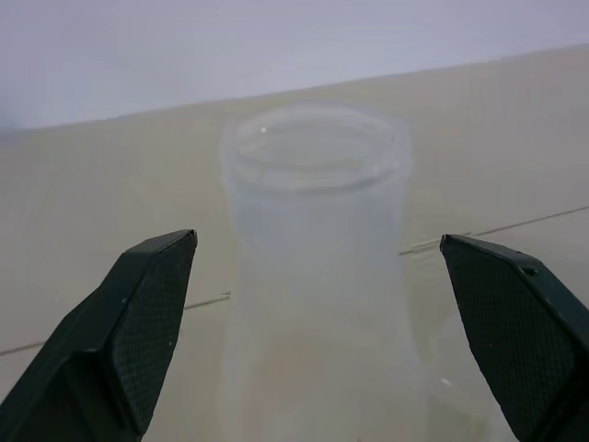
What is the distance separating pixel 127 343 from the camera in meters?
0.060

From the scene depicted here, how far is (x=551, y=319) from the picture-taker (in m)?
0.061

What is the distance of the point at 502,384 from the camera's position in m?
0.074

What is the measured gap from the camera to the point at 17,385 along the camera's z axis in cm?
5.3

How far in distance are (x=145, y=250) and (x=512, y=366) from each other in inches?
3.04

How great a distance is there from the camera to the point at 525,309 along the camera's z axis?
0.067 m

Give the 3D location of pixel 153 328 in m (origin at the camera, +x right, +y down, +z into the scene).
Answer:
(-0.027, 0.020, 0.070)

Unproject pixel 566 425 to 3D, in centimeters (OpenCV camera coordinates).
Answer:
(4.5, 3.4, 6.0)

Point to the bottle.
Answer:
(317, 277)

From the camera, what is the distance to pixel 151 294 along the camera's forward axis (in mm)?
69

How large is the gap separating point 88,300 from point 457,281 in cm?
8.4

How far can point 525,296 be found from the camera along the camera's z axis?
0.219 feet

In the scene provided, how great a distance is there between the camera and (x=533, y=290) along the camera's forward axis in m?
0.066
